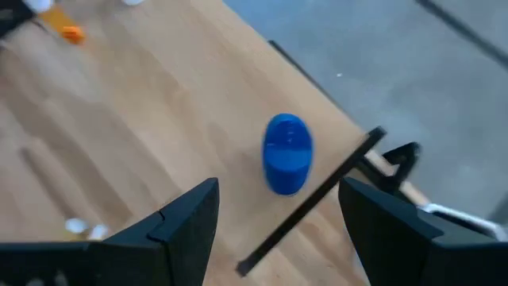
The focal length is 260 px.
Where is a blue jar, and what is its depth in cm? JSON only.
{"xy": [286, 152], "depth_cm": 19.9}
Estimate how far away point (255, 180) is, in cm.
28.6
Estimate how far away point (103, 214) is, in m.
0.419
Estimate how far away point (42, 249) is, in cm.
3.5
